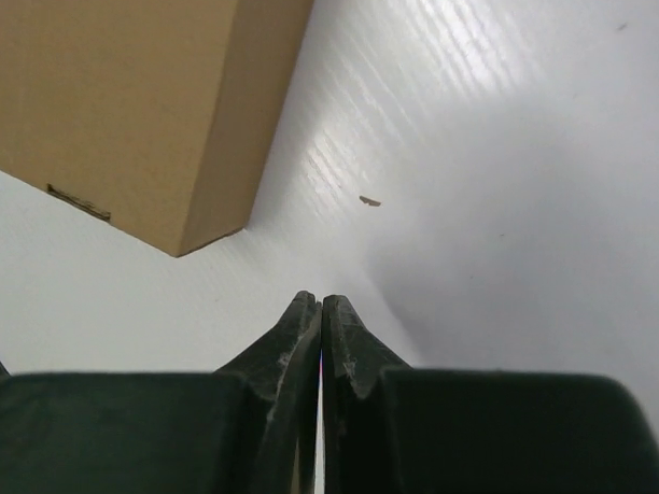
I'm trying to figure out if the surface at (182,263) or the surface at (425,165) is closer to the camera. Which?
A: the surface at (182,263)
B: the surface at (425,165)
B
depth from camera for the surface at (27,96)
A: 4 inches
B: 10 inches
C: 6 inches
C
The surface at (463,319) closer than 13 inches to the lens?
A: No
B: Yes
B
